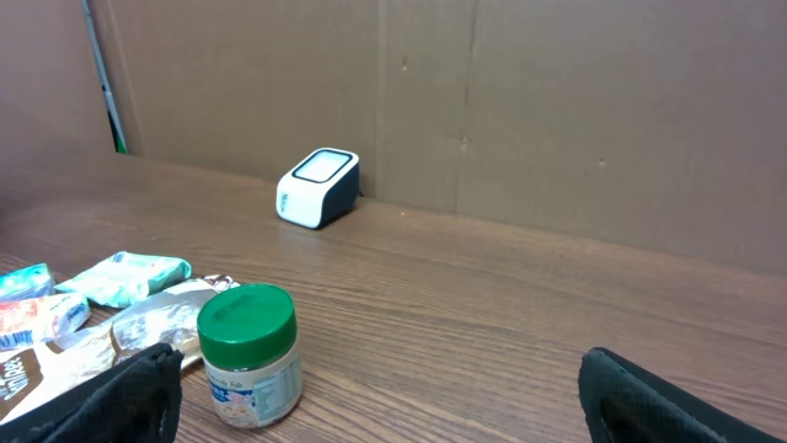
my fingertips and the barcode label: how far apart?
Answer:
40.4 centimeters
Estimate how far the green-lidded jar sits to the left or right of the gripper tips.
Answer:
9.6 centimeters to the left
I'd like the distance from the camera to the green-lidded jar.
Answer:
26.5 centimeters
